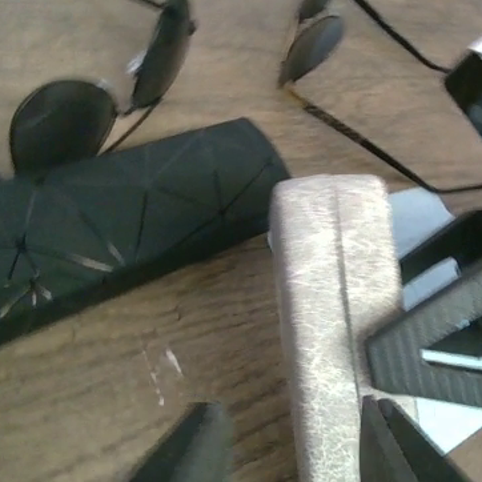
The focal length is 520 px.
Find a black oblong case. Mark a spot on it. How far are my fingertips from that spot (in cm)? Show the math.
Where the fingertips would meet: at (295, 431), depth ≈ 9.5 cm
Black oblong case: at (7, 257), depth ≈ 18.2 cm
Ahead = object depth - fingertip depth = 18.2 - 9.5 = 8.7 cm
Right of the fingertips ≈ -10.0 cm
Down from the fingertips ≈ -2.9 cm
Distance = √(ahead² + right² + down²) = √(8.7² + (-10.0)² + (-2.9)²) = 13.6 cm
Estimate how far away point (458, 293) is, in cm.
14.0
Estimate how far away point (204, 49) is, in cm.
32.3
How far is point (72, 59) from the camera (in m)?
0.28
